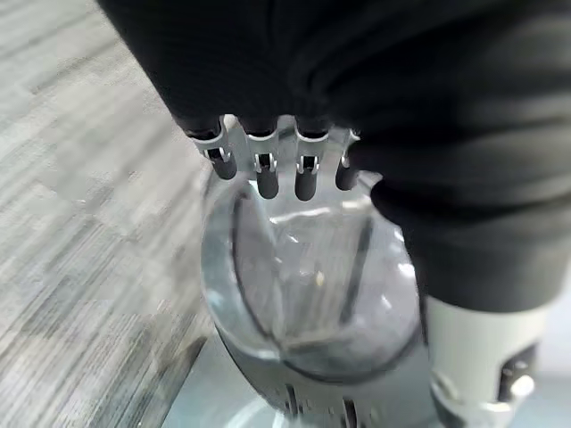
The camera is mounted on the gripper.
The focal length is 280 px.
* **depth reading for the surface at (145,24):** 58 millimeters.
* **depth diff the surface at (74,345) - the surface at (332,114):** 421 millimeters.
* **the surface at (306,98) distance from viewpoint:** 71 millimeters.
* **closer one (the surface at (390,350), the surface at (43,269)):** The surface at (390,350).
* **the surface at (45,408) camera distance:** 449 millimeters.
